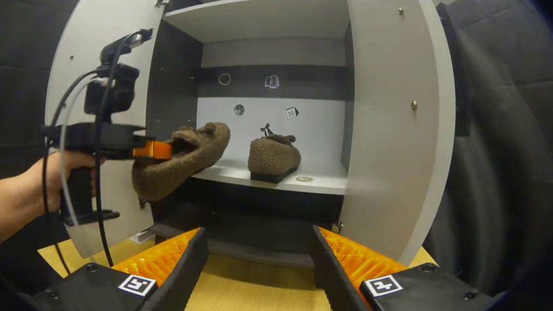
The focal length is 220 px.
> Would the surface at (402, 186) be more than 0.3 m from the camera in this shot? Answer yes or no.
no
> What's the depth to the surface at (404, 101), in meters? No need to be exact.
0.16 m
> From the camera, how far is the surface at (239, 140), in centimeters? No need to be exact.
74 cm
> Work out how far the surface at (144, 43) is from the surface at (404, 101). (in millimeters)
551 mm
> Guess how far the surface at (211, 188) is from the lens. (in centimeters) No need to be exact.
74 cm
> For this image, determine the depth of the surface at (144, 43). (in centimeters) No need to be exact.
38 cm
